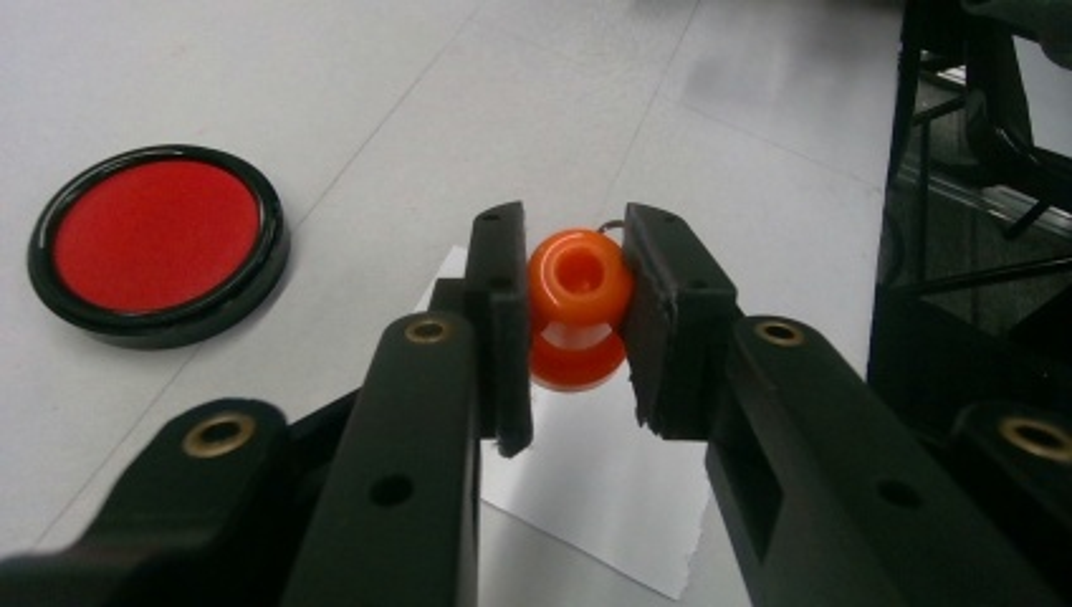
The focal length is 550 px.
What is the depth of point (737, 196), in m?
0.222
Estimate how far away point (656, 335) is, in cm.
8.3
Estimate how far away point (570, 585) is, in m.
0.146
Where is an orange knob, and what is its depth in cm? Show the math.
Location: (577, 271)
Endpoints: (580, 231), (580, 388)
Size in the image = 388 - 231 = 157 px
Actual size ≈ 2.8 cm
Depth = focal length × actual size / size in the image = 550 × 2.8 / 157 = 9.8 cm
